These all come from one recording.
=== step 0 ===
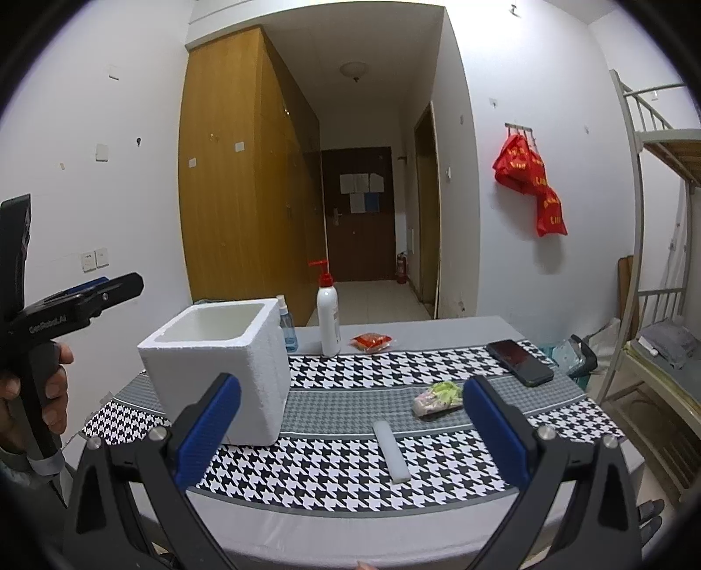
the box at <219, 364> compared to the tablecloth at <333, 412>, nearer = box
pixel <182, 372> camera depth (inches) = 10.9
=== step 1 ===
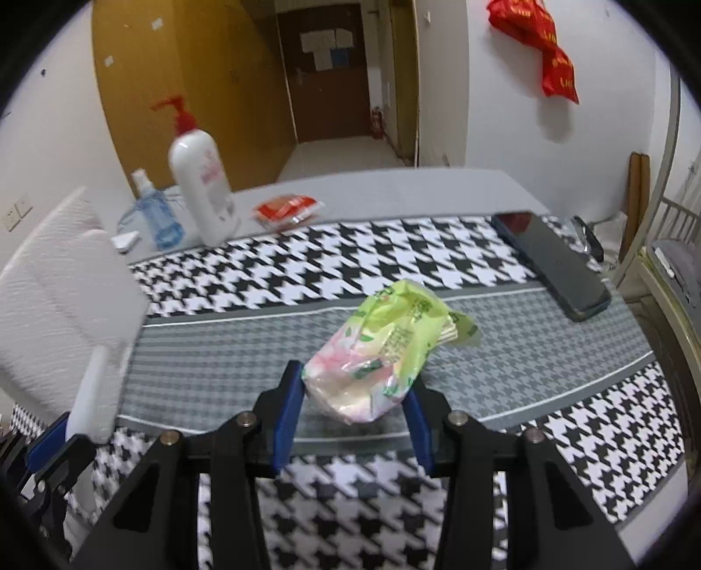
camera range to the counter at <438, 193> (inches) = 13.4
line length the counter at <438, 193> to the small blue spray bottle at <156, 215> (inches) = 15.9
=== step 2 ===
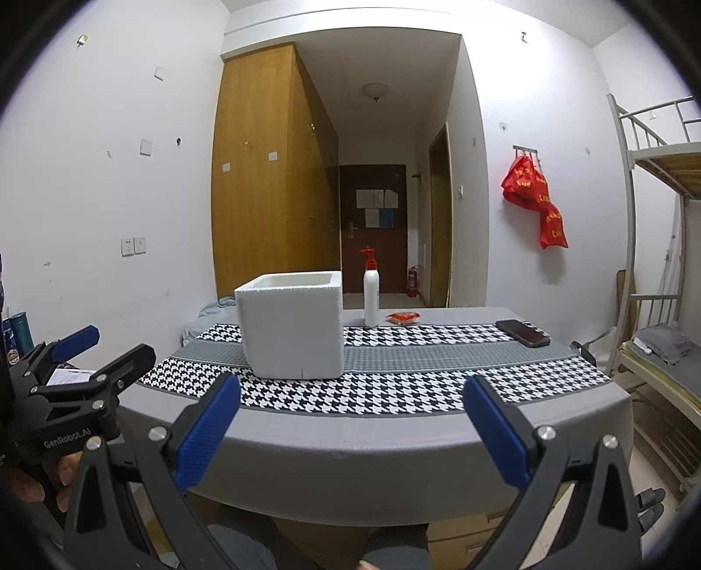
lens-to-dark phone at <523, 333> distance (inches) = 22.2
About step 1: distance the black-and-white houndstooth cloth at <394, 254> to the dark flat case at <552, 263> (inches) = 6.6
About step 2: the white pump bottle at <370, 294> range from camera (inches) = 26.5
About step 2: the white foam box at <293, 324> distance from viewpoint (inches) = 16.6
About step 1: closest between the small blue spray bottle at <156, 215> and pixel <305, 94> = small blue spray bottle at <156, 215>
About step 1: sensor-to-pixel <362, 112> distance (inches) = 117.3
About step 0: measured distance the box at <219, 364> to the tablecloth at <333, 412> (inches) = 7.8
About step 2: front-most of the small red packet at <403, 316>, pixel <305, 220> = small red packet at <403, 316>
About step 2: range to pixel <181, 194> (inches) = 51.7
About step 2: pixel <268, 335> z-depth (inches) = 16.7
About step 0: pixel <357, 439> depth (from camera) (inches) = 13.2
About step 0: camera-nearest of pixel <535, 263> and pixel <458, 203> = pixel <535, 263>
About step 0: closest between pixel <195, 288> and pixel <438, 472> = pixel <438, 472>
